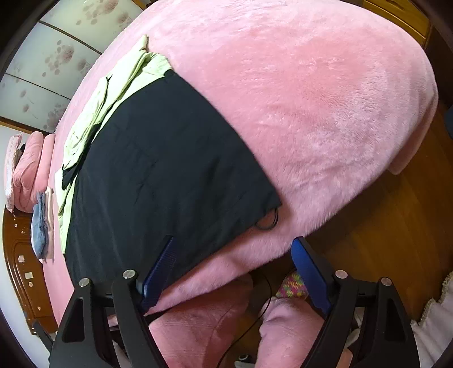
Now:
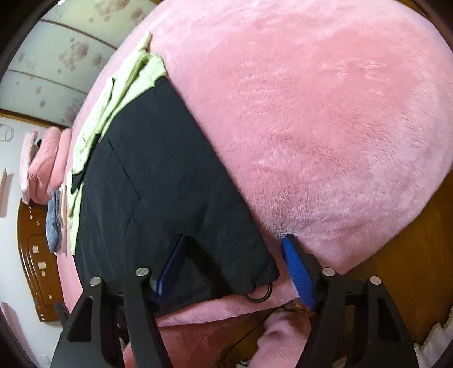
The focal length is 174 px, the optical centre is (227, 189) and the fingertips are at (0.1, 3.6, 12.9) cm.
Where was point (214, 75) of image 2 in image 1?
[219, 69]
